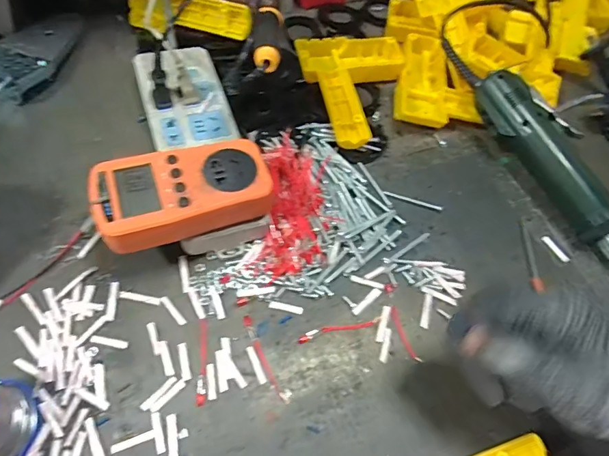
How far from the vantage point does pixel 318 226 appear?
37.6cm

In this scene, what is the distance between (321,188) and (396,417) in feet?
0.668

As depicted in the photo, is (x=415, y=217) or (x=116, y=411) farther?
(x=415, y=217)

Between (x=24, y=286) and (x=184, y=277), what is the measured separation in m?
0.128

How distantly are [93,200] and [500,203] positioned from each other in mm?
361

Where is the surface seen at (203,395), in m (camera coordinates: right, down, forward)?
(-0.075, 0.124, 0.311)

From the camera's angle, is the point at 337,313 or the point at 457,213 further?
the point at 457,213

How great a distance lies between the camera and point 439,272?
14.73 inches

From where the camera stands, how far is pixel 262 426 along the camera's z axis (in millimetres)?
306

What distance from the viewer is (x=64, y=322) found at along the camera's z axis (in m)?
0.329

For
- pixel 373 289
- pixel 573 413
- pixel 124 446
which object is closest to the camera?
pixel 573 413

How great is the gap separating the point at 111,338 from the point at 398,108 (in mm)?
347

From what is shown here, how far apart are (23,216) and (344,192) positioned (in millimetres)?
288

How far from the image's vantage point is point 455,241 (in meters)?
0.396

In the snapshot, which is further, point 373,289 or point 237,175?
point 373,289

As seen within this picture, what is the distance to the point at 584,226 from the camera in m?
0.395

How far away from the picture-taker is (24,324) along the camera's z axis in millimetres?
326

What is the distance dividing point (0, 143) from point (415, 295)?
0.418m

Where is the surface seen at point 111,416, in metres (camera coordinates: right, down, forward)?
(-0.139, 0.135, 0.302)

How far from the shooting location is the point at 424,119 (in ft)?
1.438

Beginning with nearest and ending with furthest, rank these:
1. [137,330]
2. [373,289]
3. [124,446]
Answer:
[124,446]
[137,330]
[373,289]

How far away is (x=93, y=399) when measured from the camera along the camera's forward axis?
0.305 metres

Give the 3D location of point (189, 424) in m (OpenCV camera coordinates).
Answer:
(-0.082, 0.141, 0.302)
